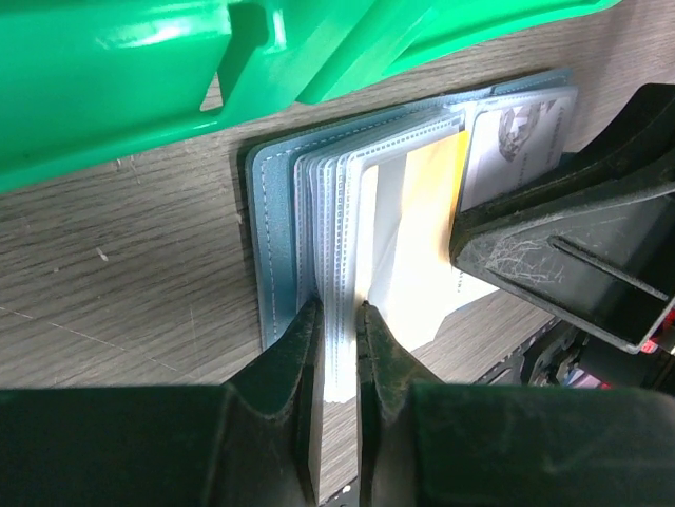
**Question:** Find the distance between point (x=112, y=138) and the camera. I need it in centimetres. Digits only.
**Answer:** 6.3

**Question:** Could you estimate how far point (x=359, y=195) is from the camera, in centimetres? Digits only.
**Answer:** 12.3

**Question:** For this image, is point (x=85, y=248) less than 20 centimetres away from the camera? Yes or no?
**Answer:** yes

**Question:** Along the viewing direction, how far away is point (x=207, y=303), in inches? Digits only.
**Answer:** 5.0

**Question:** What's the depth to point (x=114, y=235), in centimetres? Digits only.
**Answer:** 10.3

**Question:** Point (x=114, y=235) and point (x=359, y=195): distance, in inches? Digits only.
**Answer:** 2.4

